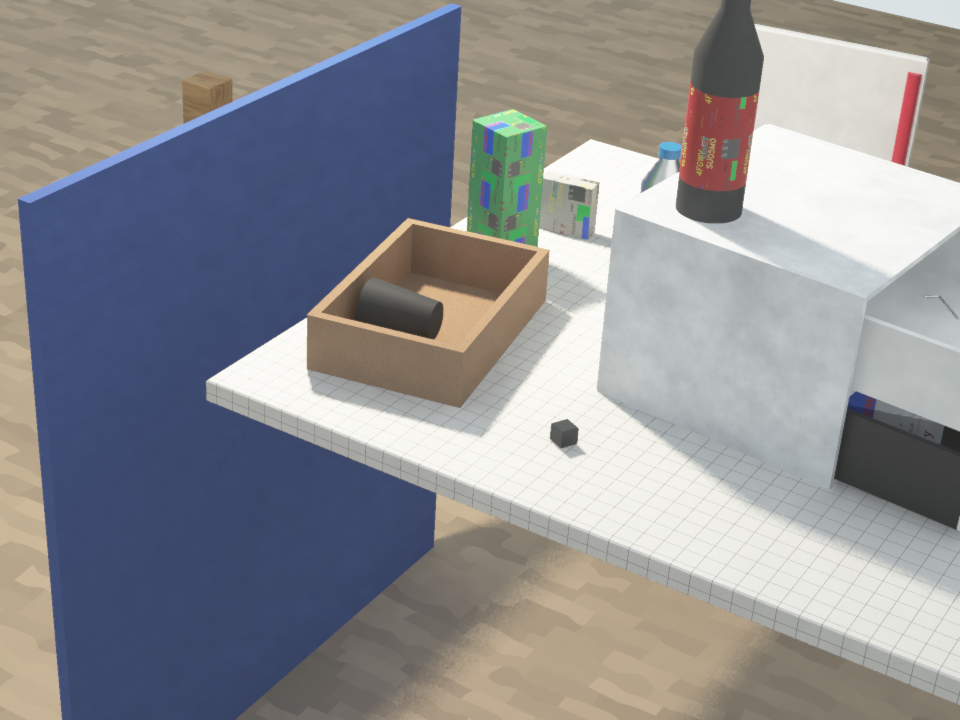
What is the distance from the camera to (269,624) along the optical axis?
2.90m

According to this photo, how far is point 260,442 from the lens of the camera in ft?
8.85

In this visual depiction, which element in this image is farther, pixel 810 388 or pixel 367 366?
pixel 367 366

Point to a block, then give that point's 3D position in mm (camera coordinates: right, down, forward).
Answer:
[564,433], at (95, 83, 1963)

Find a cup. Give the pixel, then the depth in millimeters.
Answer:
(399, 309), 2123 millimeters

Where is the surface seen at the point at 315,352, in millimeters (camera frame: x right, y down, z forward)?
(-197, -9, 2079)

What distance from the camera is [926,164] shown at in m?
5.13

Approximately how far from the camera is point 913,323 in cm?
201.2

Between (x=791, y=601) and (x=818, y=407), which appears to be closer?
(x=791, y=601)

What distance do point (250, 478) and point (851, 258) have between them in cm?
115.3

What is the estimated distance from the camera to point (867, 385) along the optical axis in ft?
6.12

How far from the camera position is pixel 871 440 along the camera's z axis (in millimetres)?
1887

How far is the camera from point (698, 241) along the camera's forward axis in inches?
75.36

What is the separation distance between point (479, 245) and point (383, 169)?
21.22 inches

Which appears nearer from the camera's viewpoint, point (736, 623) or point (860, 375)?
point (860, 375)

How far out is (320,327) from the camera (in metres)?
2.06

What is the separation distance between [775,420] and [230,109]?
90.1cm

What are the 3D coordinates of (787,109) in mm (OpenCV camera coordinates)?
(629, -512, 3554)

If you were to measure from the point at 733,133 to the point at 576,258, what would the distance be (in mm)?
530
